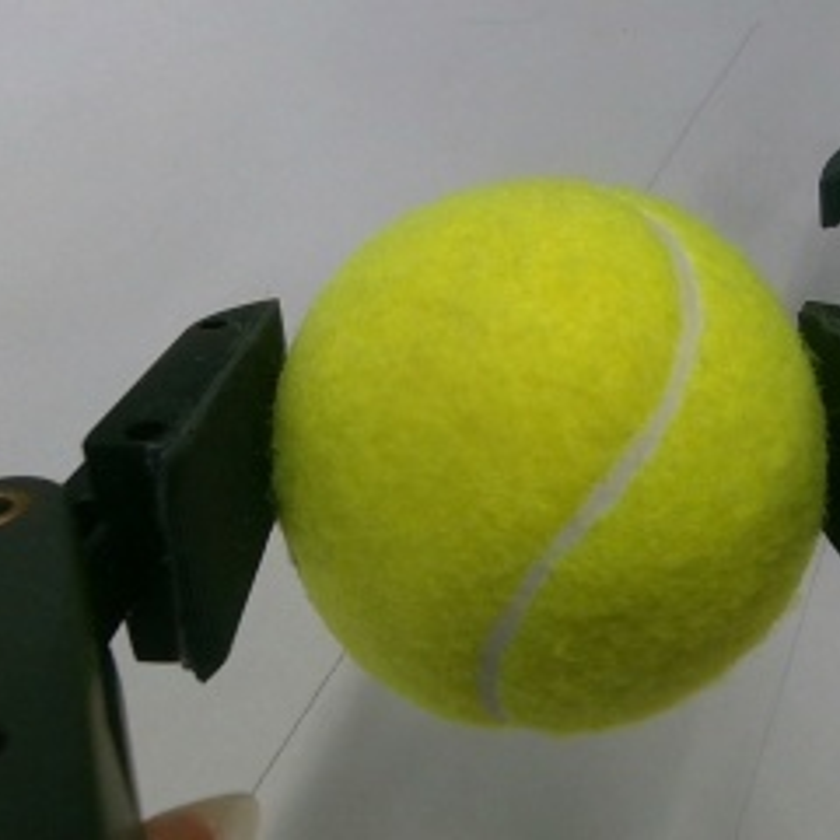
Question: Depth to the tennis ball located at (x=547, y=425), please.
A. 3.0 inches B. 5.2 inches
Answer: A. 3.0 inches

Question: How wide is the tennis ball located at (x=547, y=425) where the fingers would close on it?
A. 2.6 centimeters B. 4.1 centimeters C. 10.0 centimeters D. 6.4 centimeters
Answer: D. 6.4 centimeters

